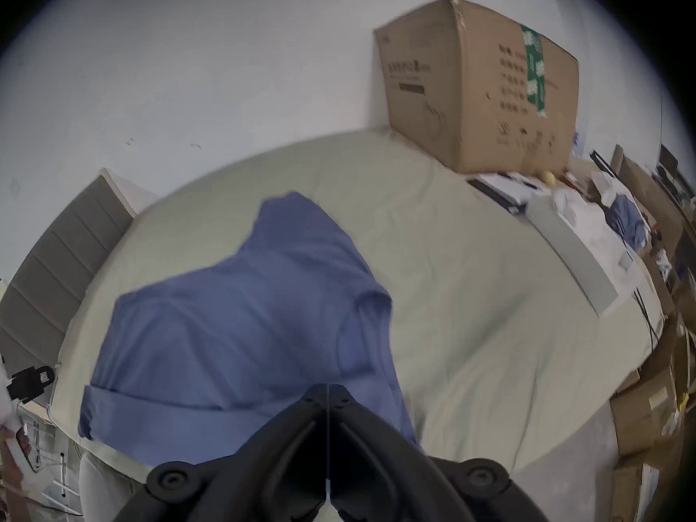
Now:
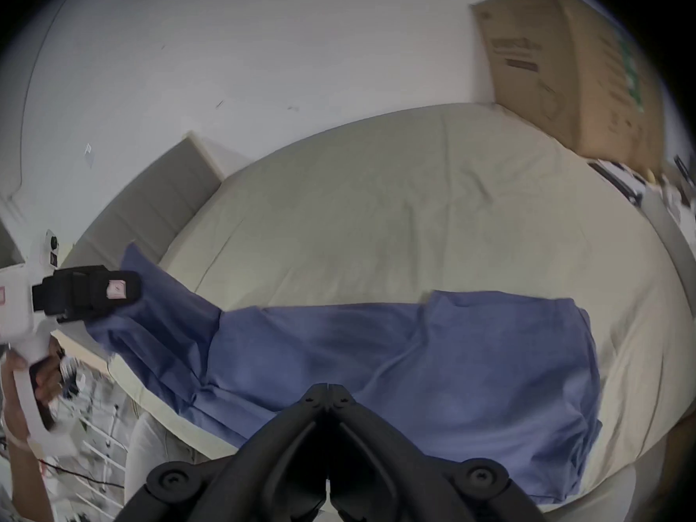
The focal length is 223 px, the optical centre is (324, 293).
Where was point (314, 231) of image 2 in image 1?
[193, 284]
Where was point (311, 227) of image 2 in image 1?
[191, 280]
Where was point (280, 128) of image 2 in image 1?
[185, 164]
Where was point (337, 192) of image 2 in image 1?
[215, 243]
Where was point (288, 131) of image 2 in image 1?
[192, 167]
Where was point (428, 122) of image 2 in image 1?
[314, 156]
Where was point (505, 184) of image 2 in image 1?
[358, 222]
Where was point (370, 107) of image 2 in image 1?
[268, 140]
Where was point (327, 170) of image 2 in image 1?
[214, 216]
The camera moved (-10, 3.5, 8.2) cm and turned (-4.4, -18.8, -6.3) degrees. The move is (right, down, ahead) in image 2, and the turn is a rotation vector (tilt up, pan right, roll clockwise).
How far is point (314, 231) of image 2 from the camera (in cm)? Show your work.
Match in image 1: (193, 284)
Lens distortion: too large to triangulate
Estimated depth ≈ 37.9 cm
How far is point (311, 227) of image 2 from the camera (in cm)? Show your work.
Match in image 1: (191, 280)
Lens distortion: too large to triangulate
Estimated depth ≈ 39.0 cm
